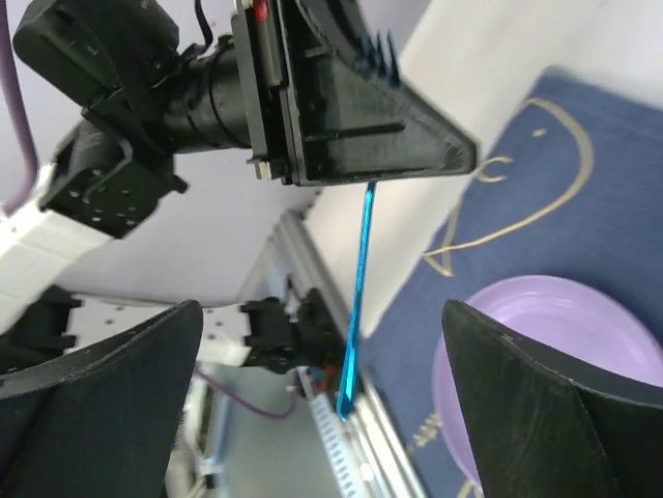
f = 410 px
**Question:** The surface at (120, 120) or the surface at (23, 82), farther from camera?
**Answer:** Farther: the surface at (23, 82)

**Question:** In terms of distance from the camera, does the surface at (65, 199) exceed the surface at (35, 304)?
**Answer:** No

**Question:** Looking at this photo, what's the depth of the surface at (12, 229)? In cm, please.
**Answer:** Close to 29.1 cm.

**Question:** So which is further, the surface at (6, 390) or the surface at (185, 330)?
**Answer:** The surface at (185, 330), I'd say.

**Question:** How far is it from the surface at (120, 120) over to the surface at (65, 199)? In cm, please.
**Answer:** Roughly 6.7 cm in a straight line.

